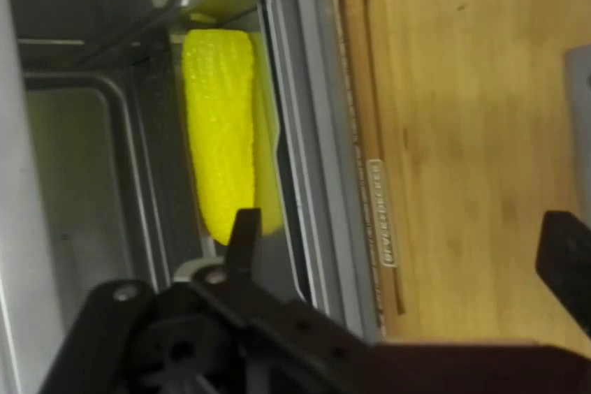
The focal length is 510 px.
### The yellow corn toy located at (219, 61): how long?
roughly 0.155 meters

### How broad is the yellow corn toy located at (219, 61)?
roughly 0.046 meters

### So how far away from us is the yellow corn toy located at (219, 61) in this picture?
roughly 0.348 meters

